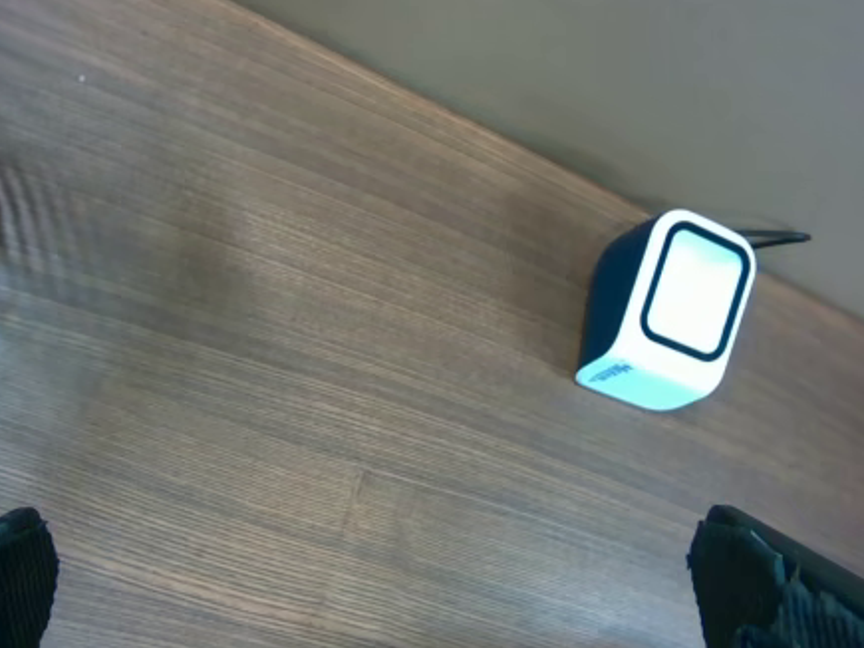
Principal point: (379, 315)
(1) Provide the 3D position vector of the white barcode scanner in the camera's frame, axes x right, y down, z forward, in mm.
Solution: [198, -23, 427]
